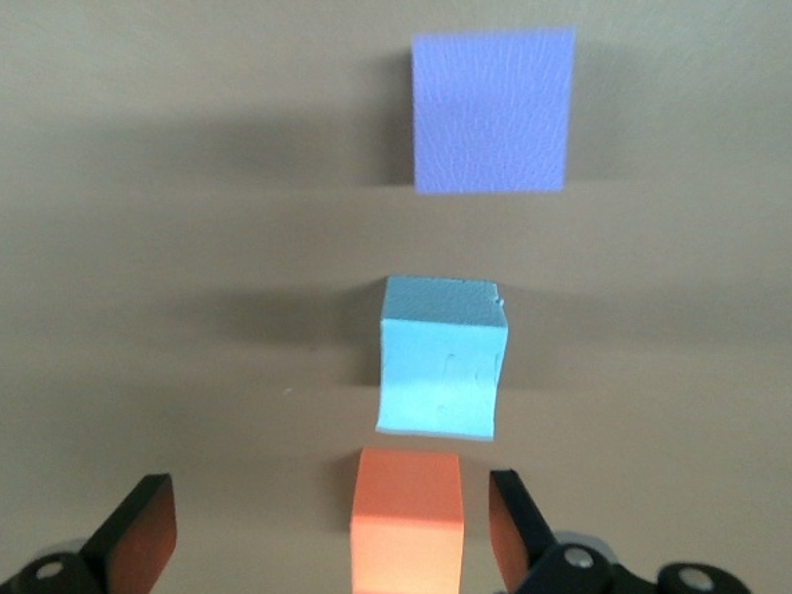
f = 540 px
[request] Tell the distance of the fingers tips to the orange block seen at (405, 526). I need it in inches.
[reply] 6.2
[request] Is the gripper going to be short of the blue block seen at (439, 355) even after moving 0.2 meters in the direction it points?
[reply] No
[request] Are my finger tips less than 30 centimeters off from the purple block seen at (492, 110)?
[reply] Yes
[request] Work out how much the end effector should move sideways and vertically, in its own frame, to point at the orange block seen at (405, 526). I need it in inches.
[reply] right: 1.3, down: 3.5
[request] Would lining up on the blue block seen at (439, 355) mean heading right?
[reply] Yes
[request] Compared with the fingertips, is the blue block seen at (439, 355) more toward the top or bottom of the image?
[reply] Top
